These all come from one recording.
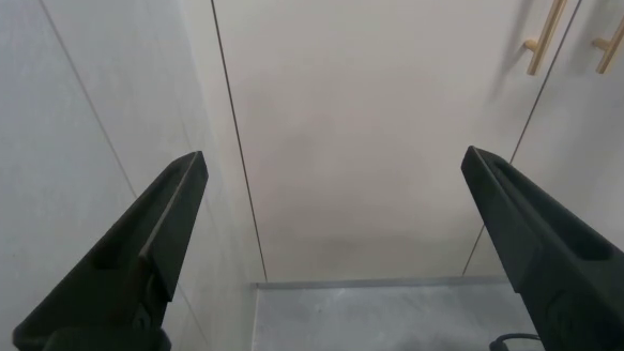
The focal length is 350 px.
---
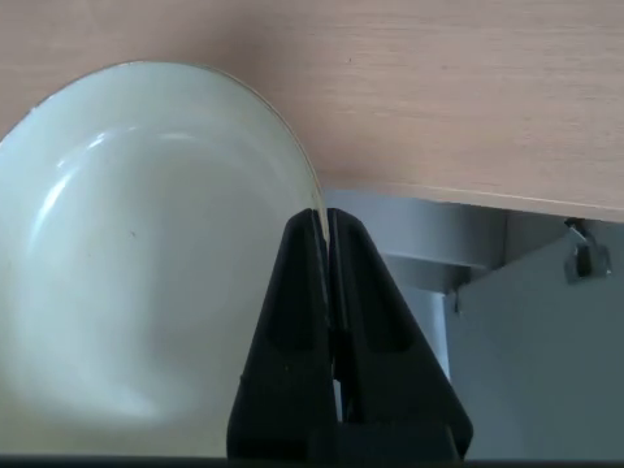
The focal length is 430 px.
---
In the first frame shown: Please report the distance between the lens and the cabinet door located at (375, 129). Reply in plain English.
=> Relative to the camera, the cabinet door located at (375, 129) sits at a depth of 0.592 m.
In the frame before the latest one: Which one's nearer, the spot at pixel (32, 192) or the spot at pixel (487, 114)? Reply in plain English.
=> Between the spot at pixel (32, 192) and the spot at pixel (487, 114), the one closer to the camera is the spot at pixel (32, 192).
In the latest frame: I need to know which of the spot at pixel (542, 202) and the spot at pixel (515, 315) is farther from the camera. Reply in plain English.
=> From the camera's viewpoint, the farther of the spot at pixel (542, 202) and the spot at pixel (515, 315) is the spot at pixel (515, 315).
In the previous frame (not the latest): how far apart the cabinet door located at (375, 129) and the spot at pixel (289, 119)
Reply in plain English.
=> The distance from the cabinet door located at (375, 129) to the spot at pixel (289, 119) is 0.147 m.
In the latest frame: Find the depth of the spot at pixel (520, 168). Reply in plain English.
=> In camera coordinates, the spot at pixel (520, 168) has a depth of 0.206 m.
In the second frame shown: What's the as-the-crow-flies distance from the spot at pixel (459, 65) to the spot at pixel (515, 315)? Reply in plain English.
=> The segment joining the spot at pixel (459, 65) and the spot at pixel (515, 315) has a length of 0.313 m.
